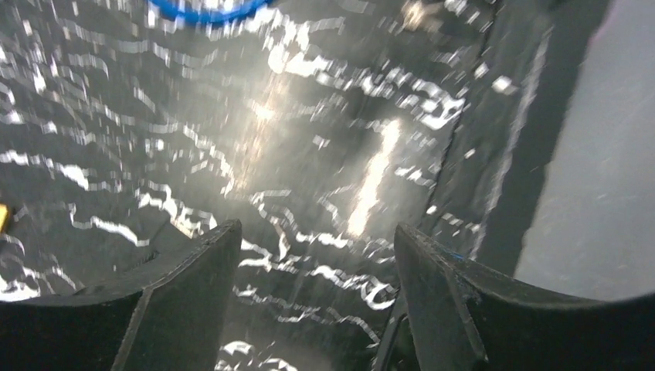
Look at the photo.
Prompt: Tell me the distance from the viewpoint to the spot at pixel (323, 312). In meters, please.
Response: Roughly 0.344 m from the viewpoint.

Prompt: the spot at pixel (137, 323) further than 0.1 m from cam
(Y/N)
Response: N

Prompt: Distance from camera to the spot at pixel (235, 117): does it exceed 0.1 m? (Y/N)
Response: Y

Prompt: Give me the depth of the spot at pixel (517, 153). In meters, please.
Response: 0.376 m or so.

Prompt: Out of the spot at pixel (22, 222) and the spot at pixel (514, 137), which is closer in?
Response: Going with the spot at pixel (22, 222).

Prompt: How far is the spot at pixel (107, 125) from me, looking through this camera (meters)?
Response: Depth: 0.331 m.

